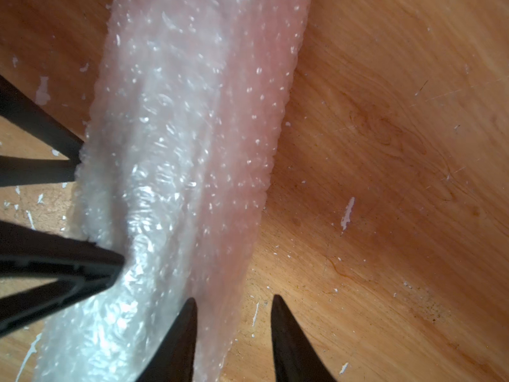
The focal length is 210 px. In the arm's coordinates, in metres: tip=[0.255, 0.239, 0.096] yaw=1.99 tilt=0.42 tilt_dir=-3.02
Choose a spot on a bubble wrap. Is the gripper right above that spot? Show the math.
Bubble wrap: at (198, 65)
Spot straight below the gripper: (223, 245)
Offset right in the image ~ -0.016 m
Offset up in the image ~ 0.098 m
Image right, in the arm's axes = (cos(yaw), sin(yaw)) = (cos(1.99), sin(1.99)) = (-0.407, 0.913)
Image up, in the arm's axes = (-sin(yaw), cos(yaw)) = (-0.913, -0.407)
Move = offset right * image right + offset up * image up = -0.016 * (-0.407, 0.913) + 0.098 * (-0.913, -0.407) = (-0.083, -0.054) m
New position = tip + move = (0.255, 0.239) + (-0.083, -0.054) = (0.172, 0.185) m
Distance to move = sqrt((-0.083)**2 + (-0.054)**2) = 0.099 m
Lined up (within 0.02 m)? 0.099 >= 0.02, so no
